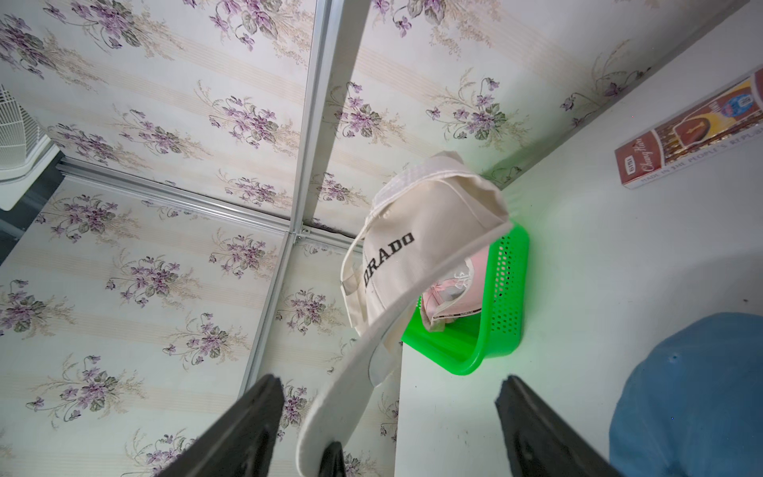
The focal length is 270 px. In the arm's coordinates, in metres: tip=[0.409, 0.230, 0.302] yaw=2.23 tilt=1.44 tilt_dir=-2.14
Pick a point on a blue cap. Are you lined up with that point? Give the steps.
Blue cap: at (687, 421)
Where the gripper would land if lowered vertically: (702, 431)
Offset right in the picture ≈ -0.005 m
Offset up in the picture ≈ 0.005 m
Picture right, in the arm's axes = (cos(yaw), sin(yaw)) = (cos(2.23), sin(2.23)) = (-0.612, 0.790)
Picture up, in the arm's axes = (-sin(yaw), cos(yaw)) = (-0.790, -0.612)
Move = offset right × picture right + offset up × picture up = -0.005 × (-0.612, 0.790) + 0.005 × (-0.790, -0.612) = (-0.001, -0.007) m
Goal = tip + move = (0.409, 0.230) + (-0.001, -0.007) = (0.408, 0.223) m
Length of the move = √((-0.001)² + (-0.007)²) = 0.007 m
Lined up (within 0.02 m)? 0.007 < 0.02, so yes
